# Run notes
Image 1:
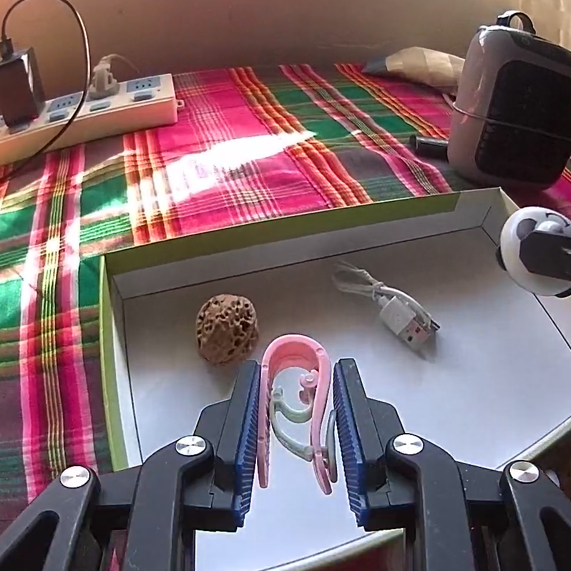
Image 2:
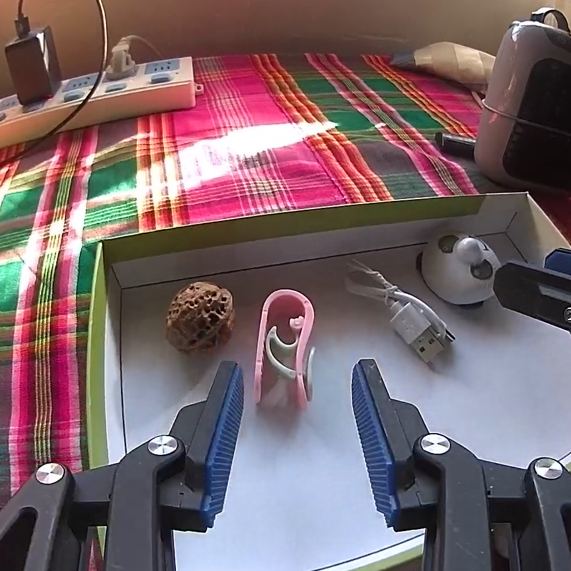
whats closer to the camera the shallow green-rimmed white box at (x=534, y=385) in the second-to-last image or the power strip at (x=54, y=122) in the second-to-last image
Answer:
The shallow green-rimmed white box, it seems.
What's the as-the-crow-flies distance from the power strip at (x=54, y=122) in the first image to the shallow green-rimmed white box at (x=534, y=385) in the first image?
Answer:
407 millimetres
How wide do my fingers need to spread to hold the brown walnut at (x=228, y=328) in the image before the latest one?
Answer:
Somewhere near 27 millimetres.
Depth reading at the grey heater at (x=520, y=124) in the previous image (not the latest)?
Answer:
It's about 239 millimetres away.
